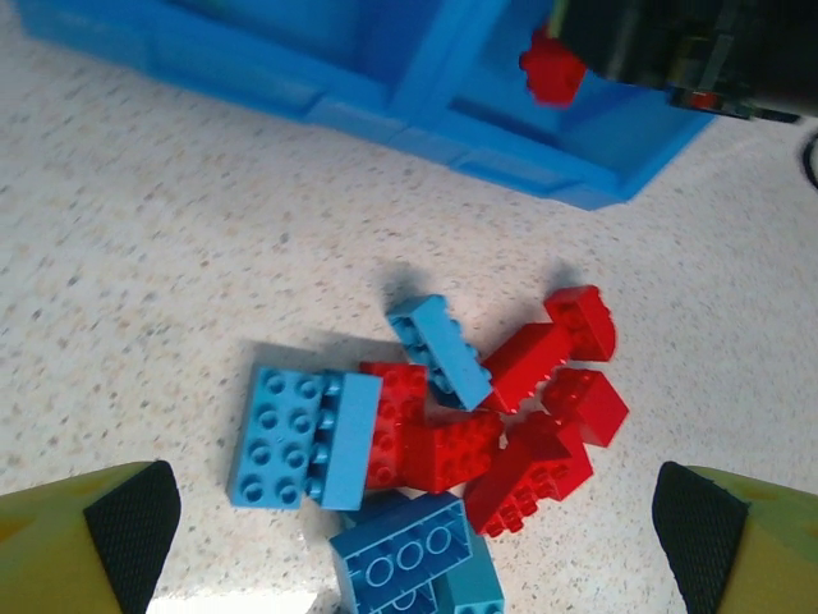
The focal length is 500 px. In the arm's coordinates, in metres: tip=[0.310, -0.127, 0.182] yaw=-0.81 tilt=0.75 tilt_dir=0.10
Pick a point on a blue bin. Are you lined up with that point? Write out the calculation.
Blue bin: pixel (422, 77)
Where the gripper would land if lowered vertically: (251, 408)
Error right in the picture: about 0.055 m
Error up in the picture: about 0.144 m
Picture right, in the arm's axes = (cos(yaw), sin(yaw)) = (cos(-0.81), sin(-0.81)) = (0.689, -0.724)
Picture up, in the arm's axes = (-sin(yaw), cos(yaw)) = (0.724, 0.689)
Move = error right * picture right + error up * picture up = 0.055 * (0.689, -0.724) + 0.144 * (0.724, 0.689) = (0.142, 0.059) m
New position = tip + move = (0.310, -0.127) + (0.142, 0.059) = (0.452, -0.068) m
Distance to move = sqrt(0.142^2 + 0.059^2) = 0.154 m
Lined up (within 0.02 m)? 0.154 >= 0.02, so no
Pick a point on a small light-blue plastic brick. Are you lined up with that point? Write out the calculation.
Small light-blue plastic brick: pixel (430, 335)
Where the gripper would land if lowered vertically: (251, 408)
Error right in the picture: about 0.086 m
Error up in the picture: about 0.034 m
Picture right, in the arm's axes = (cos(yaw), sin(yaw)) = (cos(-0.81), sin(-0.81)) = (0.689, -0.724)
Picture up, in the arm's axes = (-sin(yaw), cos(yaw)) = (0.724, 0.689)
Move = error right * picture right + error up * picture up = 0.086 * (0.689, -0.724) + 0.034 * (0.724, 0.689) = (0.084, -0.039) m
New position = tip + move = (0.310, -0.127) + (0.084, -0.039) = (0.394, -0.166) m
Distance to move = sqrt(0.084^2 + (-0.039)^2) = 0.093 m
Lined up (within 0.02 m)? 0.093 >= 0.02, so no
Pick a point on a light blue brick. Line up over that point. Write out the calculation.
Light blue brick: pixel (469, 589)
Where the gripper would land if lowered vertically: (251, 408)
Error right in the picture: about 0.111 m
Error up in the picture: about -0.097 m
Picture right, in the arm's axes = (cos(yaw), sin(yaw)) = (cos(-0.81), sin(-0.81)) = (0.689, -0.724)
Picture up, in the arm's axes = (-sin(yaw), cos(yaw)) = (0.724, 0.689)
Move = error right * picture right + error up * picture up = 0.111 * (0.689, -0.724) + (-0.097) * (0.724, 0.689) = (0.006, -0.147) m
New position = tip + move = (0.310, -0.127) + (0.006, -0.147) = (0.316, -0.274) m
Distance to move = sqrt(0.006^2 + (-0.147)^2) = 0.147 m
Already lined up (within 0.02 m)? 0.147 >= 0.02, so no
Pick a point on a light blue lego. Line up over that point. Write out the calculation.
Light blue lego: pixel (410, 544)
Where the gripper would land if lowered vertically: (251, 408)
Error right in the picture: about 0.069 m
Error up in the picture: about -0.064 m
Picture right, in the arm's axes = (cos(yaw), sin(yaw)) = (cos(-0.81), sin(-0.81)) = (0.689, -0.724)
Picture up, in the arm's axes = (-sin(yaw), cos(yaw)) = (0.724, 0.689)
Move = error right * picture right + error up * picture up = 0.069 * (0.689, -0.724) + (-0.064) * (0.724, 0.689) = (0.001, -0.094) m
New position = tip + move = (0.310, -0.127) + (0.001, -0.094) = (0.311, -0.221) m
Distance to move = sqrt(0.001^2 + (-0.094)^2) = 0.094 m
Already lined up (within 0.02 m)? 0.094 >= 0.02, so no
